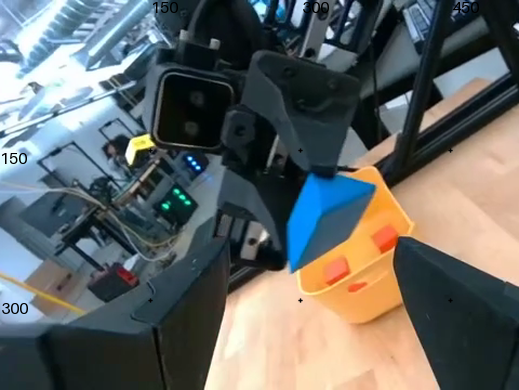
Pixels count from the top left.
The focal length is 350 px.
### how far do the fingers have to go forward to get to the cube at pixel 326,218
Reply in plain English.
Close to 1.6 cm.

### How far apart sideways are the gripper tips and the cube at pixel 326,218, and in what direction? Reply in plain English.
From here, 0.6 cm to the right.

